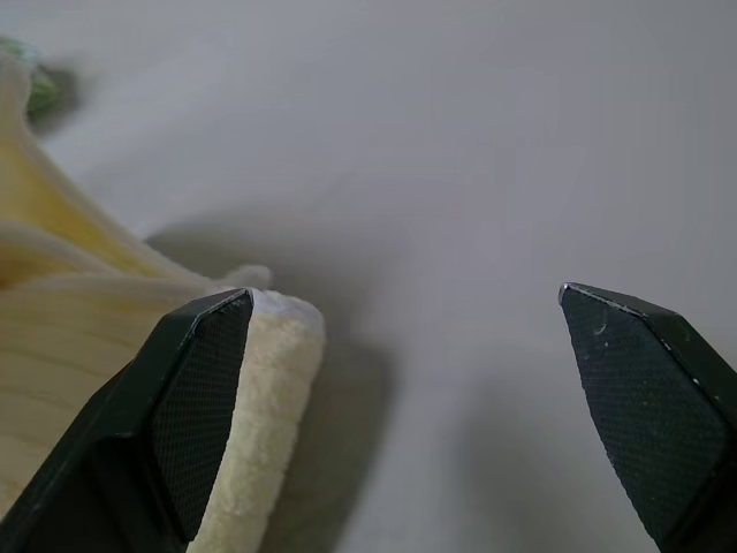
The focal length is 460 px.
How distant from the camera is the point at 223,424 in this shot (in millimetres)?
85

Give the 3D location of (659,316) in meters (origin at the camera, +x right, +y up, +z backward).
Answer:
(0.049, -0.007, -0.075)

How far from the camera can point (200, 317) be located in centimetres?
7.6

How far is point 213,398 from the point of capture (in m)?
0.08

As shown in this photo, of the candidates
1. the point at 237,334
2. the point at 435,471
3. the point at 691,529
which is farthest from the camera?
the point at 435,471

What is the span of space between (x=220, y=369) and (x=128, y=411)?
25mm

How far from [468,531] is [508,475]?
0.061 feet

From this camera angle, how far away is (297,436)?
0.495ft

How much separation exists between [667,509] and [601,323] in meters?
0.03

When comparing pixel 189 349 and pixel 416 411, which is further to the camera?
pixel 416 411

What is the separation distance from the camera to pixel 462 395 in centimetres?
14.9

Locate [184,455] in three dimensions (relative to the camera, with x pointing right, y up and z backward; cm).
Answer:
(-2.6, -2.6, -6.6)

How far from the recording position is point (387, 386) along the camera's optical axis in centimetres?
15.8

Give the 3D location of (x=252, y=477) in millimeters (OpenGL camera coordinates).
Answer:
(-31, -56, -126)

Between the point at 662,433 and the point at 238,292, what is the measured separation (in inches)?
3.21

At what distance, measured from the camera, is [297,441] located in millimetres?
150

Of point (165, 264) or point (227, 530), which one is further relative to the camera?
point (165, 264)

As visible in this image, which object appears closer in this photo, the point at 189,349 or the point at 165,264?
the point at 189,349

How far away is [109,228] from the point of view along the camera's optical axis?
15.7 cm

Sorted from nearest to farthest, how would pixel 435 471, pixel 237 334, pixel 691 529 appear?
1. pixel 691 529
2. pixel 237 334
3. pixel 435 471

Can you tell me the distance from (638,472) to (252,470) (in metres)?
0.10

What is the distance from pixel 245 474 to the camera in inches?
4.96

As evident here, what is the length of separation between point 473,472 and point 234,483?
68 mm
